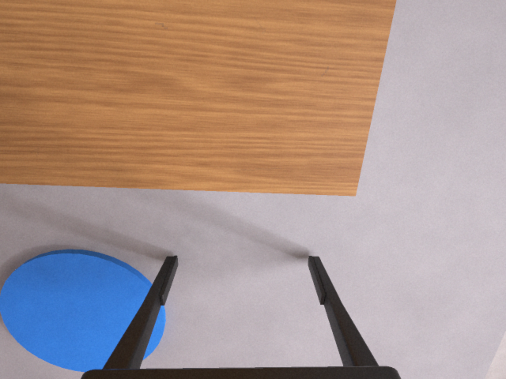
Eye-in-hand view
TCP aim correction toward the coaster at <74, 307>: 99 millimeters to the left, then 29 millimeters down
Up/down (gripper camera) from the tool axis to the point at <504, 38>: up
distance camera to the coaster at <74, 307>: 170 millimeters
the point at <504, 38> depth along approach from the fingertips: 5 millimeters
